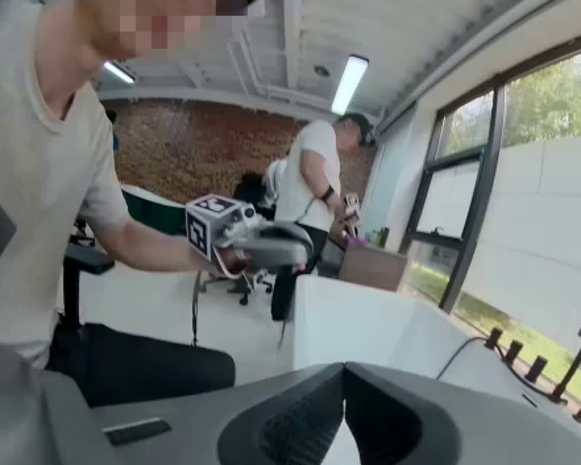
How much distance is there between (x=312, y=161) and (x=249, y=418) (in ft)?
3.929

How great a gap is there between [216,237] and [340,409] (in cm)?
26.7

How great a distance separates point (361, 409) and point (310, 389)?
30 millimetres

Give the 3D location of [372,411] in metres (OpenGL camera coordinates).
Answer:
(0.031, -0.076, -0.059)

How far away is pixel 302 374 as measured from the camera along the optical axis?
0.260 ft

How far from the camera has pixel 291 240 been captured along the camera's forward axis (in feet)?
0.853

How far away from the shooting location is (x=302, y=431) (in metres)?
0.055

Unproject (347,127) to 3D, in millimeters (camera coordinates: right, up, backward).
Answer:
(360, 746, -1299)

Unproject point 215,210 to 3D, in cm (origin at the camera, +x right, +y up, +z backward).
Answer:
(-11.5, 3.5, -31.1)

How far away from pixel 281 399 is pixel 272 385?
1.3cm

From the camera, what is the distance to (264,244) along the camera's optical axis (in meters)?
0.259

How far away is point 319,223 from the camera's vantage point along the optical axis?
4.049 ft

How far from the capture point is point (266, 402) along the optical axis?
0.057 m

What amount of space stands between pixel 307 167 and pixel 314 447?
3.907 feet

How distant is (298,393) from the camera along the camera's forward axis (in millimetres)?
62

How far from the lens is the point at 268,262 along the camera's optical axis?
259 millimetres

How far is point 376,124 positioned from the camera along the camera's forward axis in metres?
3.185
